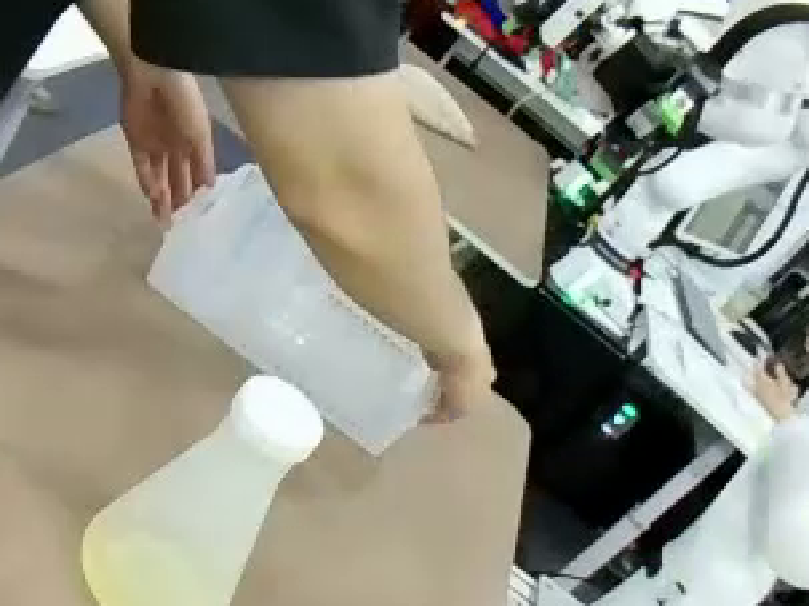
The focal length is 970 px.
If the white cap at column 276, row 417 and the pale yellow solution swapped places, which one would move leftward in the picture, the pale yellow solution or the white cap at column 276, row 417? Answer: the white cap
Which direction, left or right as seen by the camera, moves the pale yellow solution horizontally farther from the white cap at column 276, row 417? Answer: left
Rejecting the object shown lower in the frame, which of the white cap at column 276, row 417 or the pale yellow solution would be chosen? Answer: the white cap
